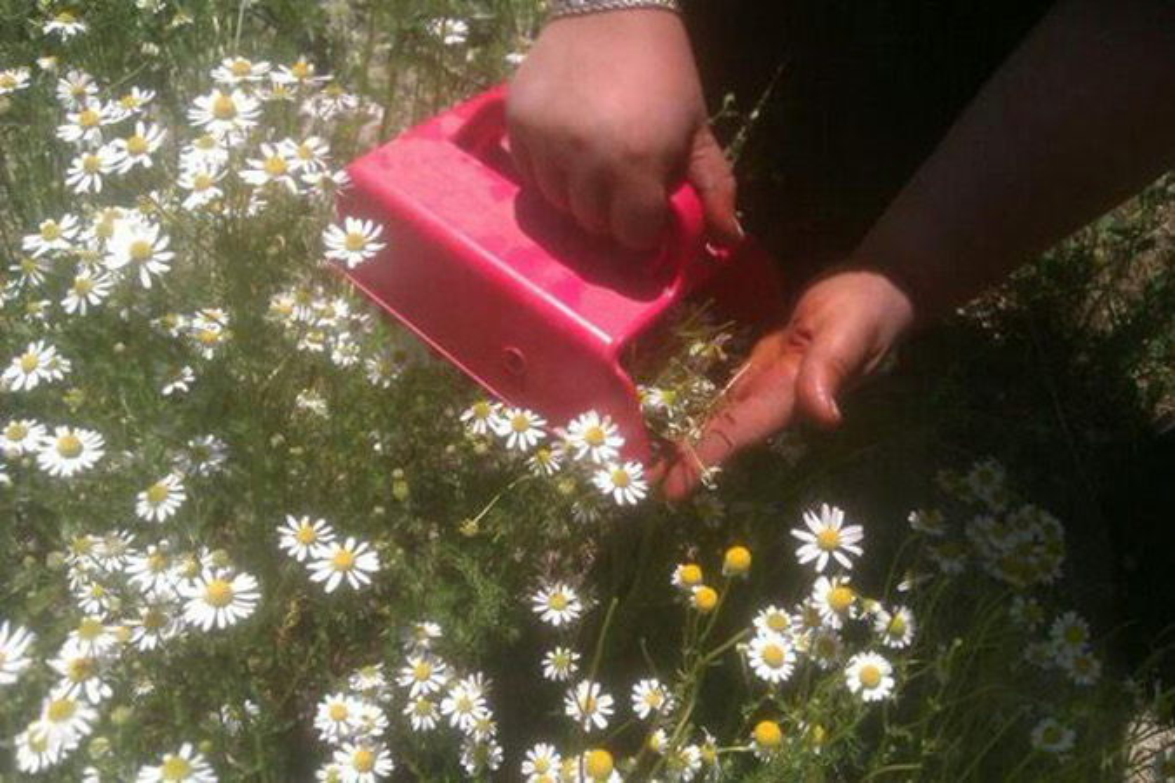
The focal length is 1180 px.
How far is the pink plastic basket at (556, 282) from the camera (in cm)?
43.1
